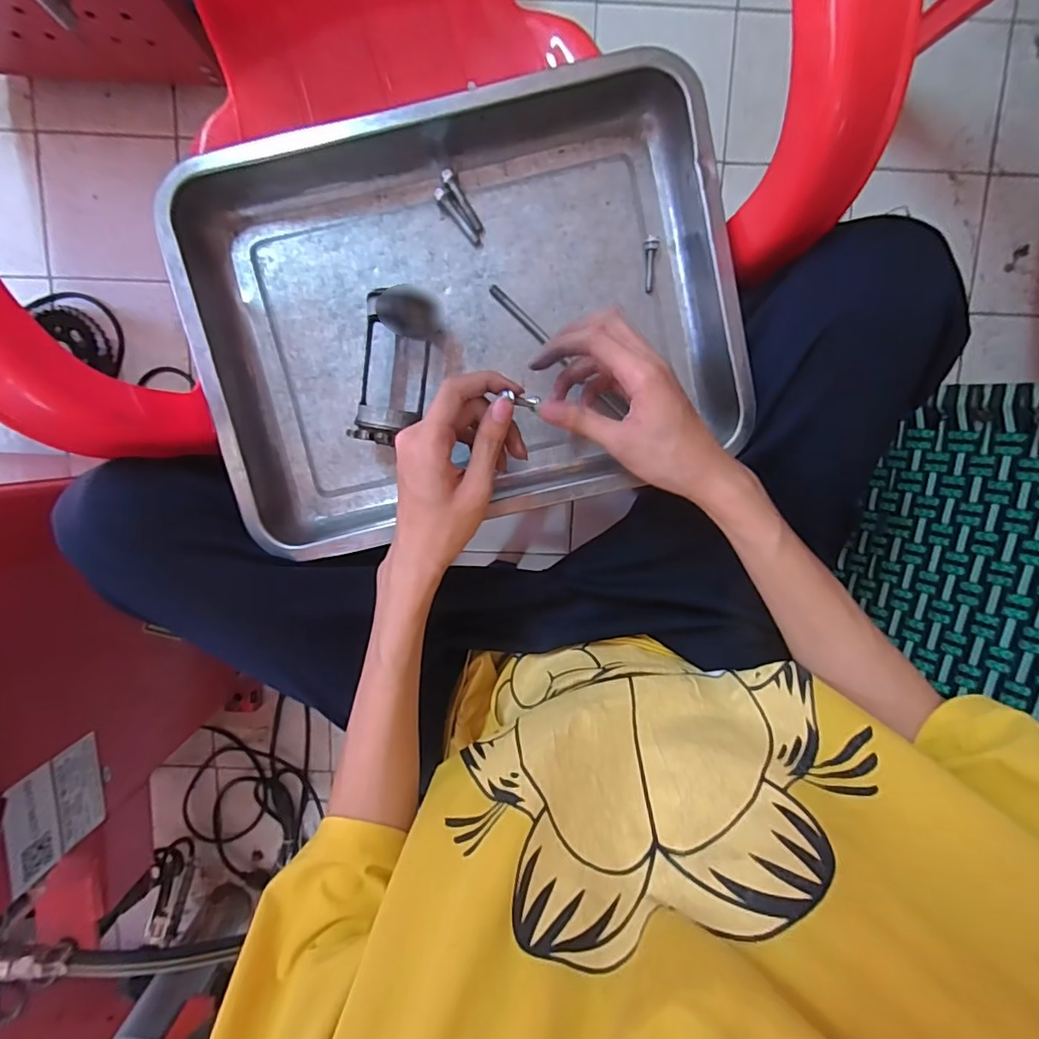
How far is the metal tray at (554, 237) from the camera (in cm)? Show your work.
Edges: (197, 373), (730, 244)
Actual size ≈ 41.3 cm
Size in pixels = √((730 − 197)² + (373 − 244)²) = 548 px
Focal length ≈ 530 px
Distance from the camera = focal length × actual size / size in pixels = 530 × 41.3 / 548 = 39.9 cm
